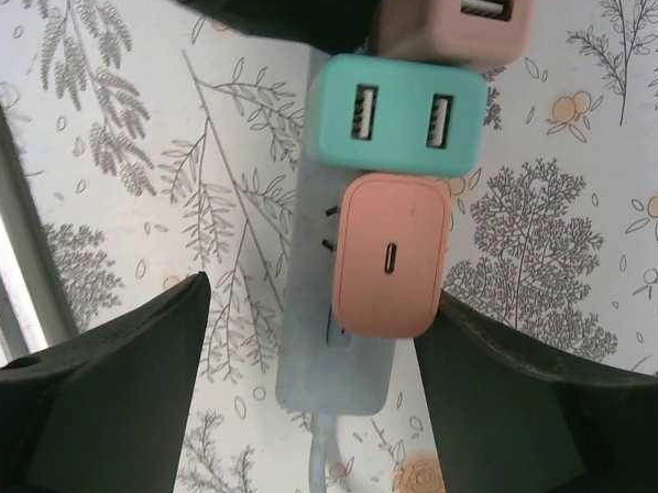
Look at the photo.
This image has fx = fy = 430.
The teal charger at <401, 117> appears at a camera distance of 100 millimeters.
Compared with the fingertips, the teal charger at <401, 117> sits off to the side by 22 millimeters to the right.
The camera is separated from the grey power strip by 159 millimeters.
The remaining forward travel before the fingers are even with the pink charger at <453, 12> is 15 millimeters.
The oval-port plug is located 45 millimeters from the end effector's fingertips.
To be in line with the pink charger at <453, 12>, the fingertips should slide 32 millimeters to the right.
